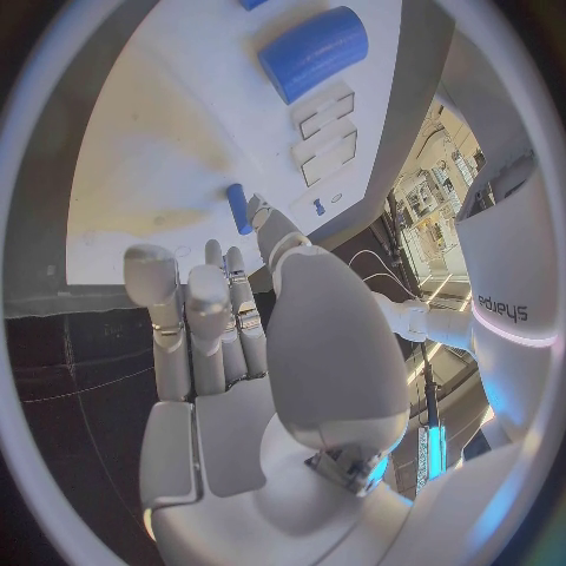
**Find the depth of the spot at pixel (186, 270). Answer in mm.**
From the viewpoint of this photo, the spot at pixel (186, 270) is 243 millimeters away.

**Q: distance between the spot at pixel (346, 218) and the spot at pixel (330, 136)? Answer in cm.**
The direct distance between the spot at pixel (346, 218) and the spot at pixel (330, 136) works out to 32.5 centimeters.

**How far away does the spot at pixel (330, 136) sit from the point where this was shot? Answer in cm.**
The spot at pixel (330, 136) lies at roughly 12.4 centimeters from the camera.

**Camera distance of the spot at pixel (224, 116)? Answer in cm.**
The depth of the spot at pixel (224, 116) is 8.7 centimeters.

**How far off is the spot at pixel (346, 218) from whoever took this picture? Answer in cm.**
The spot at pixel (346, 218) lies at roughly 41.4 centimeters from the camera.

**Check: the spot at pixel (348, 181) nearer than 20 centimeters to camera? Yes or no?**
no

